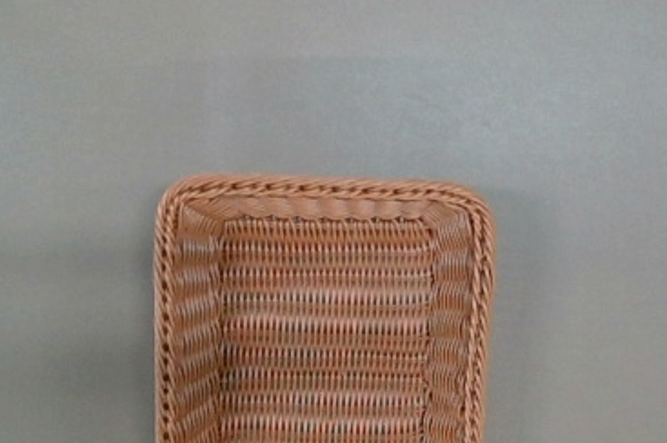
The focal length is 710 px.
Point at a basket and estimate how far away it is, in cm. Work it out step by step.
Pixel: (324, 396)
Opposite edges: (155, 395), (482, 395)
Span in pixels = 482 - 155 = 327 px
True span ≈ 24.3 cm
Distance from the camera = focal length · true span / span in pixels = 710 · 24.3 / 327 = 52.8 cm
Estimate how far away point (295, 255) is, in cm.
56.5
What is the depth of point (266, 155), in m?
0.556
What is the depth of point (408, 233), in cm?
56.8
